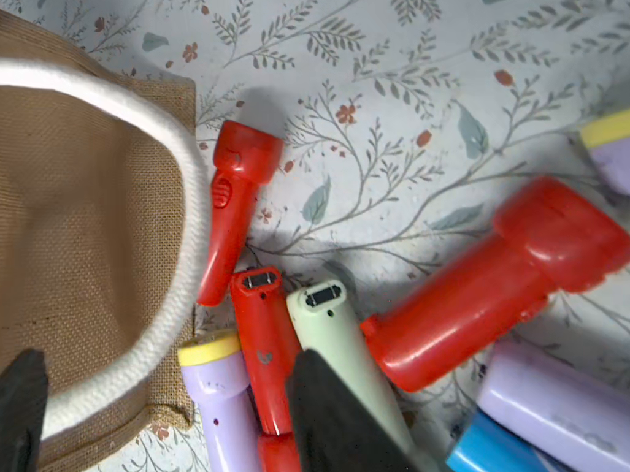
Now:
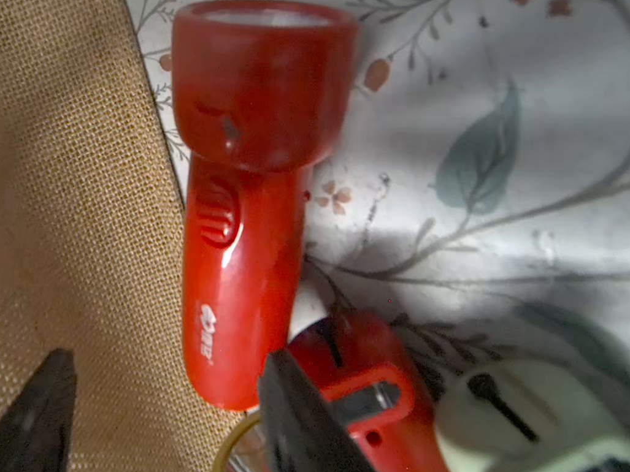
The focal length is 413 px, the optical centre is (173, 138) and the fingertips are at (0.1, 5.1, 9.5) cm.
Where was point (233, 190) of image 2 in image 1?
[231, 189]
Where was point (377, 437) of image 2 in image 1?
[264, 295]
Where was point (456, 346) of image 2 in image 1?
[301, 284]
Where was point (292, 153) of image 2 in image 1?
[254, 175]
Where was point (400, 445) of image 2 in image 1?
[272, 302]
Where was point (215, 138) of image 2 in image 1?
[231, 165]
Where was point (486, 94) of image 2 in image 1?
[321, 179]
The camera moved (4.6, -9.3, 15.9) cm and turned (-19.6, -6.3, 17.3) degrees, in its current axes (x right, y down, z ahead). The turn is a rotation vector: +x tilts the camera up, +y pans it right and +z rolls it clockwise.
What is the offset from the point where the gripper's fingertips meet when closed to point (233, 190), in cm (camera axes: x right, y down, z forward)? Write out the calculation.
Same point in image 1: (231, 189)
Lens distortion: small
Corrected for the turn = (231, 189) rotated by (19.6, 6.3, -17.3) degrees = (271, 20)
Disparity in y = 20 - 190 = -170 px
Pixels from centre = 20 - 138 = -118 px
Depth = (focal length * move down - pixels from centre * move ahead) / disparity = (413 * (-9.3) - (-118) * 15.9) / (-170) = (-3840.9 - (-1876.2)) / (-170) = -1964.7 / (-170) = 11.6 cm
Right of the camera ~ 1.7 cm
Down from the camera ~ 1.3 cm
Offset = (right, down, depth) - fingertips = (1.7, 1.3, 11.6) - (0.1, 5.1, 9.5) = (1.6, -3.8, 2.1) cm
Is that point where the fingertips would close? no
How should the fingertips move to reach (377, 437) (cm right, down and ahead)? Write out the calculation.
Same point in image 1: (264, 295)
Lens distortion: small
Corrected for the turn = (264, 295) rotated by (19.6, 6.3, -17.3) degrees = (328, 112)
Disparity in y = 112 - 437 = -325 px
Pixels from centre = 112 - 138 = -26 px
Depth = (focal length * move down - pixels from centre * move ahead) / disparity = (413 * (-9.3) - (-26) * 15.9) / (-325) = (-3840.9 - (-413.4)) / (-325) = -3427.5 / (-325) = 10.5 cm
Right of the camera ~ 5.2 cm
Down from the camera ~ 7.1 cm
Offset = (right, down, depth) - fingertips = (5.2, 7.1, 10.5) - (0.1, 5.1, 9.5) = (5.1, 2.0, 1.0) cm
Is that point where the fingertips would close? no
